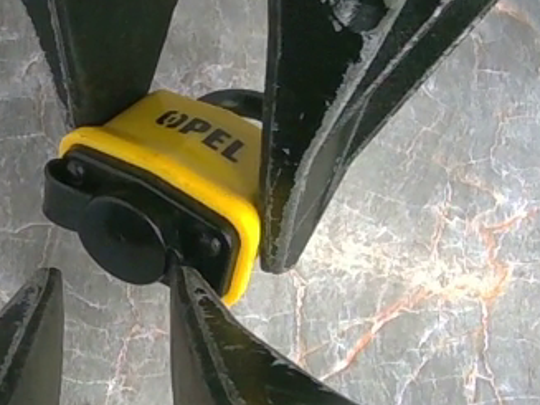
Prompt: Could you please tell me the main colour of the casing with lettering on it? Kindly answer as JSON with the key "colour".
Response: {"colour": "yellow"}

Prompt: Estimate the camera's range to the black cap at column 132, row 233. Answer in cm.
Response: About 14.5 cm from the camera.

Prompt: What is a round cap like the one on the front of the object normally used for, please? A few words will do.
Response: Covering and protecting an opening

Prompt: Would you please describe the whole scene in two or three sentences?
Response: A yellow and black device marked "OPEL", with a round black cap on its front, sits among the worn black fingers of a gripper. Behind it is a grey, marble-patterned surface with white and reddish-brown veins. A bright patch of light falls on the surface to the right.

